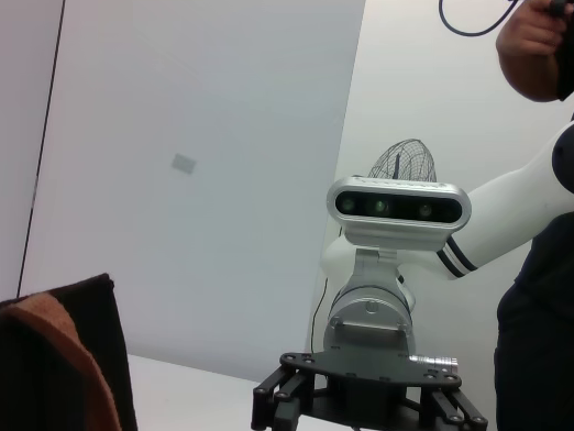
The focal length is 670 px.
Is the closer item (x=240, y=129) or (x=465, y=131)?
(x=240, y=129)

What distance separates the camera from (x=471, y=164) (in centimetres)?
211.2

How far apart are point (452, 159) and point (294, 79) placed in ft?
4.449

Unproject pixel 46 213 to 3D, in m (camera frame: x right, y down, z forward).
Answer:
(-0.330, -0.002, 0.915)

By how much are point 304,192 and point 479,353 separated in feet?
4.646

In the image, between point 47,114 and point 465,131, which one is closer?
point 47,114

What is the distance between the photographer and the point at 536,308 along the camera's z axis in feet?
3.358

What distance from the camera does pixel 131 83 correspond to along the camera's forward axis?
0.891 metres

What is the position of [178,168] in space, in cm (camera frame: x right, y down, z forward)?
(-14.4, -6.2, 88.6)

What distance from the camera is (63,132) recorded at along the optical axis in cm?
90.7

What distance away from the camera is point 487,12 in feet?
6.870

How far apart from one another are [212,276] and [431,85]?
1.418 m

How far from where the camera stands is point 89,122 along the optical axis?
901mm

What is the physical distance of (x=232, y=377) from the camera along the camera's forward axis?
858 millimetres

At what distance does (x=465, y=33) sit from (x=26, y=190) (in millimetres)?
1573

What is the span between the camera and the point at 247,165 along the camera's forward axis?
872 mm

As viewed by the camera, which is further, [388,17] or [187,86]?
[388,17]

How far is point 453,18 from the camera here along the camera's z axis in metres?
2.106

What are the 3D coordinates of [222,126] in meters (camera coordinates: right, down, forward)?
(-0.084, -0.116, 0.875)

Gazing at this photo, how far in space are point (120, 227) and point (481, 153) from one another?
1473 millimetres

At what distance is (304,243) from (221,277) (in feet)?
0.390
